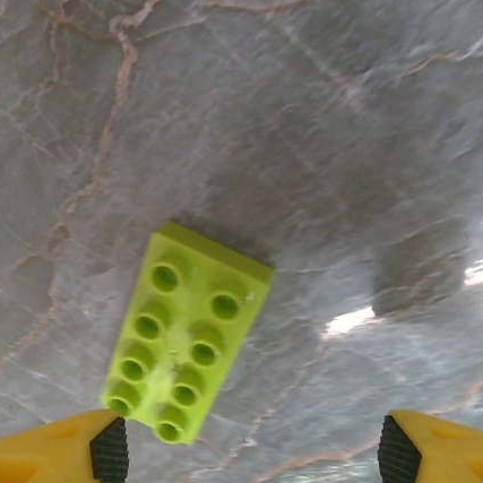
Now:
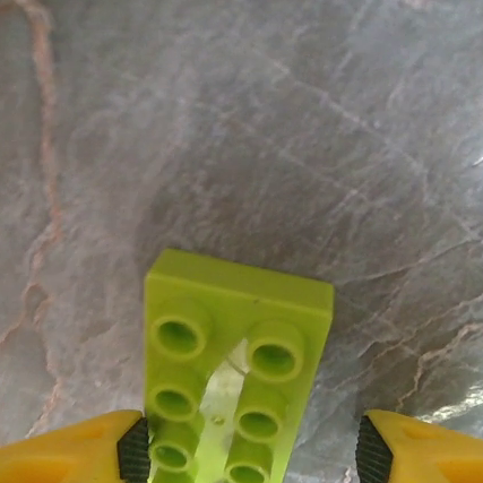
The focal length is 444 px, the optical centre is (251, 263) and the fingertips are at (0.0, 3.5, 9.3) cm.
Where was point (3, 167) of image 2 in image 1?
[70, 137]
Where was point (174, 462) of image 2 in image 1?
[135, 374]
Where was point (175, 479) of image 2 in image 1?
[131, 391]
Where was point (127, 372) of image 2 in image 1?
[112, 307]
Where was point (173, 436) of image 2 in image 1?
[139, 354]
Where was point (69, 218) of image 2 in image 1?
[105, 184]
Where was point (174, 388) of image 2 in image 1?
[150, 316]
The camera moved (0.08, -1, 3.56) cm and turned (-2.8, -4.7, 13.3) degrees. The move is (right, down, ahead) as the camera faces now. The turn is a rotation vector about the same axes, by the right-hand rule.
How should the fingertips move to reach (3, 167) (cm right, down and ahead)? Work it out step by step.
In image 1: (70, 137)
Lens distortion: small
Without the rotation = (70, 137) rotated by (2.8, 4.7, -13.3) degrees = (83, 158)
Disparity in x = 83 - 3 = 80 px
Pixels from centre = 83 - 251 = -168 px
Depth = (focal length * move right - pixels from centre * move ahead) / disparity = (444 * 0.08 - (-168) * 3.56) / 80 = (35.52 - (-598.08)) / 80 = 633.6 / 80 = 7.9 cm
Right of the camera = (x - centre x) * depth / focal length = (3 - 251) * 7.9 / 444 = -4.4 cm
Down from the camera = (y - centre y) * depth / focal length = (167 - 263) * 7.9 / 444 = -1.7 cm
Offset = (right, down, depth) - fingertips = (-4.4, -1.7, 7.9) - (0.0, 3.5, 9.3) = (-4.4, -5.2, -1.4) cm
Between the fingers? no
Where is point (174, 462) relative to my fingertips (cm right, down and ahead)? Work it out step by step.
In image 1: (135, 374)
Lens distortion: small
Without the rotation = (135, 374) rotated by (2.8, 4.7, -13.3) degrees = (199, 369)
Disparity in y = 369 - 462 = -93 px
Pixels from centre = 369 - 263 = 106 px
Depth = (focal length * move down - pixels from centre * move ahead) / disparity = (444 * (-1) - 106 * 3.56) / (-93) = (-444 - 377.36) / (-93) = -821.36 / (-93) = 8.8 cm
Right of the camera = (x - centre x) * depth / focal length = (174 - 251) * 8.8 / 444 = -1.5 cm
Down from the camera = (y - centre y) * depth / focal length = (462 - 263) * 8.8 / 444 = 3.9 cm
Offset = (right, down, depth) - fingertips = (-1.5, 3.9, 8.8) - (0.0, 3.5, 9.3) = (-1.5, 0.4, -0.5) cm
Between the fingers? yes
